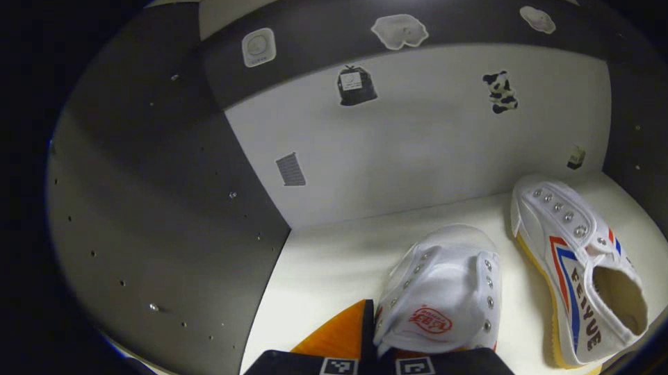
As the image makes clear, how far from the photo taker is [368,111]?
0.198 metres

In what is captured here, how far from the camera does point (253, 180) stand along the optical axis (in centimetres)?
25.9

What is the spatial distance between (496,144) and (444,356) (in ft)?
0.733

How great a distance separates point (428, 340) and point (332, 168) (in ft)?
0.672

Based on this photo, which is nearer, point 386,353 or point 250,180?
point 386,353

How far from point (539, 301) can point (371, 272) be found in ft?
0.535

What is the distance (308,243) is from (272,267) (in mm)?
58

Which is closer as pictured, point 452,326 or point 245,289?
point 452,326

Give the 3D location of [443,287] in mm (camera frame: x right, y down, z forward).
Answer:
(60, 66, 104)

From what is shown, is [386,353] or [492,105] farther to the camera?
[492,105]

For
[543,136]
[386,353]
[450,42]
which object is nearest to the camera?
[386,353]

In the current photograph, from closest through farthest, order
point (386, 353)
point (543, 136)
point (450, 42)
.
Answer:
1. point (386, 353)
2. point (450, 42)
3. point (543, 136)

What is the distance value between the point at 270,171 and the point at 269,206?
0.052 meters

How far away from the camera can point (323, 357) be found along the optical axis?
6.8 cm

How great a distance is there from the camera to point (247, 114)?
0.725 feet

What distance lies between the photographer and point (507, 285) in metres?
0.124

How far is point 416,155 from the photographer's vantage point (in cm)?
21.4

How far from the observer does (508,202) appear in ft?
0.662

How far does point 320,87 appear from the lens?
0.627ft

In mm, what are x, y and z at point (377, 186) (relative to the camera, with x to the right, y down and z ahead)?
(48, -1, 247)

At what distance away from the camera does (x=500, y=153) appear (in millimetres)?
187

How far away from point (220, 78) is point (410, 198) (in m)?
0.273

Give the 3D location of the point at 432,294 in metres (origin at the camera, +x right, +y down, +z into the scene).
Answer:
(0.052, 0.069, 0.102)
